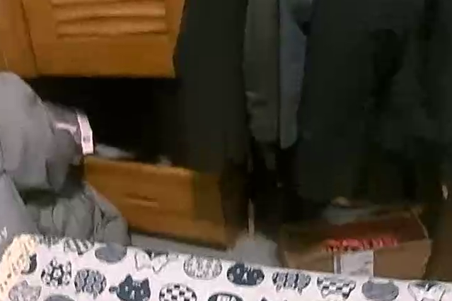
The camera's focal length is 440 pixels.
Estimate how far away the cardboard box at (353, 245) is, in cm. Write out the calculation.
Real span ≈ 30.6 cm
Edge pixels: (279, 245), (431, 245)
Apparent span = 431 - 279 = 152 px
Distance = focal length · real span / apparent span = 440 · 30.6 / 152 = 88.6 cm
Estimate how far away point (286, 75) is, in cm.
58.6
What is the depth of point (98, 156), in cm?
92.5
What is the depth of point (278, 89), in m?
0.608
